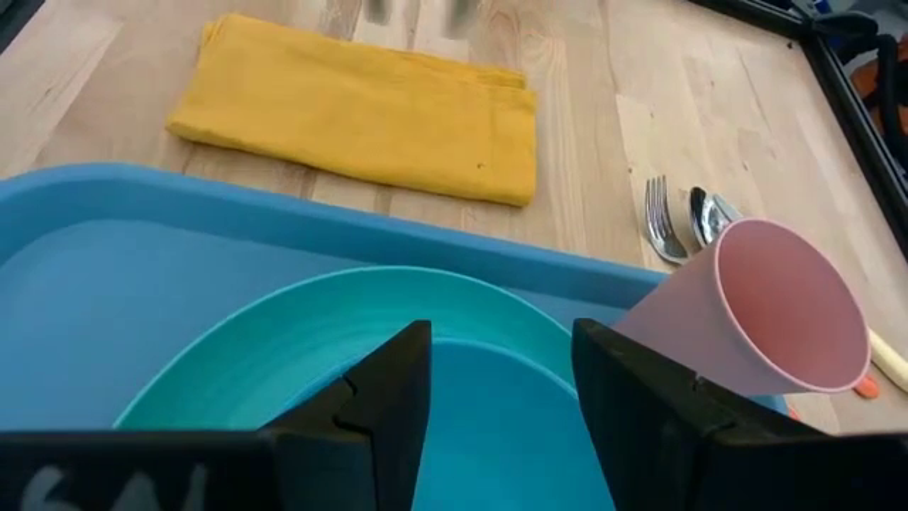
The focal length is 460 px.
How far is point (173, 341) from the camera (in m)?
0.22
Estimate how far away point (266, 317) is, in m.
0.21
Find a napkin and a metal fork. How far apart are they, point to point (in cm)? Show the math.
Napkin: at (405, 119), depth ≈ 32.0 cm
Metal fork: at (663, 239), depth ≈ 34.7 cm
Offset in the image plane ≈ 21.0 cm
Depth offset = 34.7 - 32.0 = 2.7 cm
Distance = √(offset in the image plane² + depth offset²) = √(21.0² + 2.7²) = 21.2 cm
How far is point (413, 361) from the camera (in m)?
0.08
